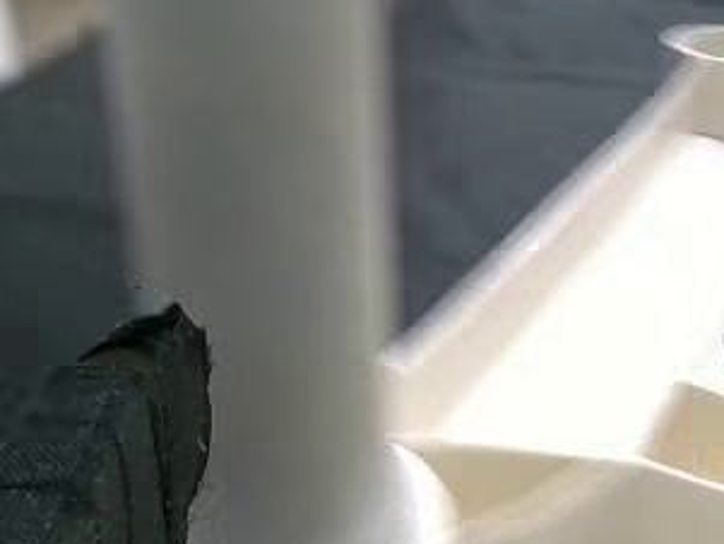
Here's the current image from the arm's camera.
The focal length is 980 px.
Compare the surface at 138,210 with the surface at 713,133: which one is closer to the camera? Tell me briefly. the surface at 138,210
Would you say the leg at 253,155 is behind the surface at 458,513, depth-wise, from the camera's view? No
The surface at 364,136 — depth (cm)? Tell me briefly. It's about 12.2 centimeters away.
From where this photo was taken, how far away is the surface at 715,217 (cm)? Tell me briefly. Depth: 34.4 centimeters.
